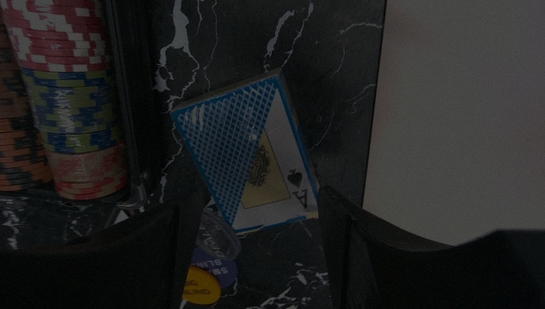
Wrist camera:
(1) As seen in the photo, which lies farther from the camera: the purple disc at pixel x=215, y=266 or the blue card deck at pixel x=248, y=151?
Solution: the purple disc
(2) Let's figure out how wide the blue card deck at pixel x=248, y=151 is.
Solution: 6.5 centimeters
